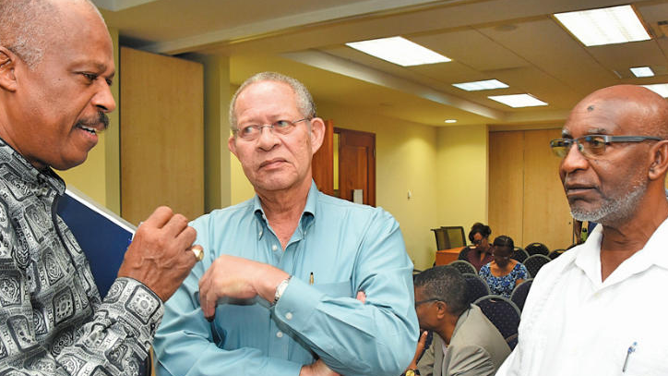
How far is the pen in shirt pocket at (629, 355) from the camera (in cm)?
133.1
